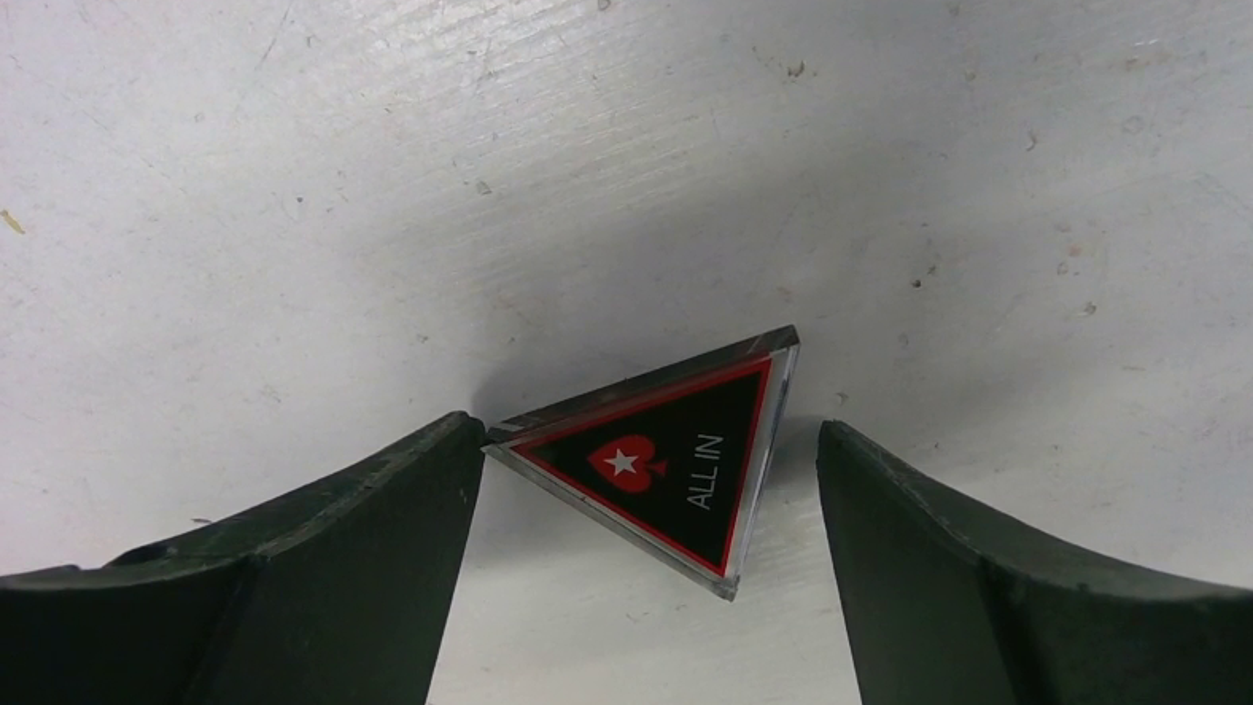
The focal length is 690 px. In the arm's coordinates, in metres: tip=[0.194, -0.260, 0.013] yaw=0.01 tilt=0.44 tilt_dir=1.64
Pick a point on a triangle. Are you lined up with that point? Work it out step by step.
Triangle: pixel (647, 449)
Going straight down, the gripper lands at: (646, 432)
Offset right in the picture ≈ 0.000 m
Offset up in the picture ≈ -0.003 m
Picture right, in the arm's axes = (cos(yaw), sin(yaw)) = (cos(0.01), sin(0.01)) = (1.000, 0.010)
Picture up, in the arm's axes = (-sin(yaw), cos(yaw)) = (-0.010, 1.000)
Move = offset right · picture right + offset up · picture up = 0.000 · (1.000, 0.010) + (-0.003) · (-0.010, 1.000) = (0.000, -0.003) m
Goal = tip + move = (0.194, -0.260) + (0.000, -0.003) = (0.194, -0.263) m
Length of the move = √(0.000² + (-0.003)²) = 0.003 m
Lined up (within 0.02 m)? 0.003 < 0.02, so yes
